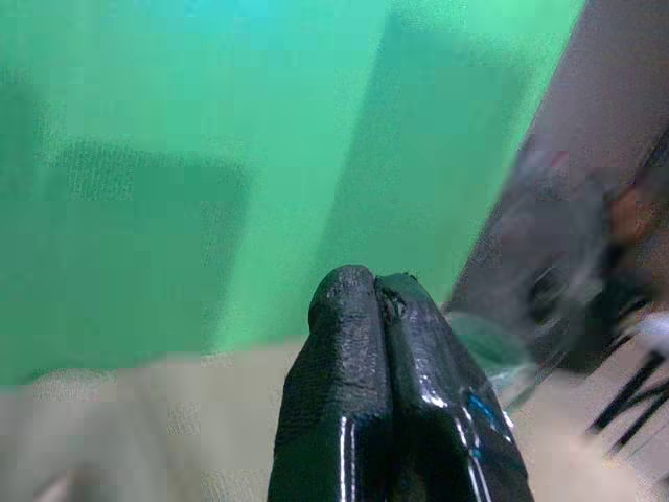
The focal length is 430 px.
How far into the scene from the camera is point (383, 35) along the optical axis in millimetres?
331

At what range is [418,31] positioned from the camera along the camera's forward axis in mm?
350

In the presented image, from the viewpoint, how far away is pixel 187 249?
1.076 feet

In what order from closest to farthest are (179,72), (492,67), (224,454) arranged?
(179,72) → (224,454) → (492,67)

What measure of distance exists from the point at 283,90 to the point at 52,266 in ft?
0.65

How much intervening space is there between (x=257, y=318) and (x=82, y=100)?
0.763 ft

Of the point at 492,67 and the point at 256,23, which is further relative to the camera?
the point at 492,67

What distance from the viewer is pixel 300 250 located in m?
0.39

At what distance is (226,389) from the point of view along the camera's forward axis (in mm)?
366

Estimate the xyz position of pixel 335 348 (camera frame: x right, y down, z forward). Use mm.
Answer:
(0, 15, 64)

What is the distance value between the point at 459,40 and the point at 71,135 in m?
0.32

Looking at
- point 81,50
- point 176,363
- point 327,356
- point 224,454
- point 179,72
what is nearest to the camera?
point 327,356

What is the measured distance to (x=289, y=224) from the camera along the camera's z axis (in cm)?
37.1

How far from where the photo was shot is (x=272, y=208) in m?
0.35

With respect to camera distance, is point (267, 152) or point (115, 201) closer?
point (115, 201)

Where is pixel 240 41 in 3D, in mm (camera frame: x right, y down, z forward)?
(-63, -135, 273)

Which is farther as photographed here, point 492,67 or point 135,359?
point 492,67

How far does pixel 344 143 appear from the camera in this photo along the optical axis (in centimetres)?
36.3

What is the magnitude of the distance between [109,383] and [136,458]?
7.3cm

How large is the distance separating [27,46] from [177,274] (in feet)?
0.57

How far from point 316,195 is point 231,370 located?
0.582 ft

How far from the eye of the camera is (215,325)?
0.38 metres

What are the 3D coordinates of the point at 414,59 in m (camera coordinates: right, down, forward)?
(0.066, -0.163, 0.361)
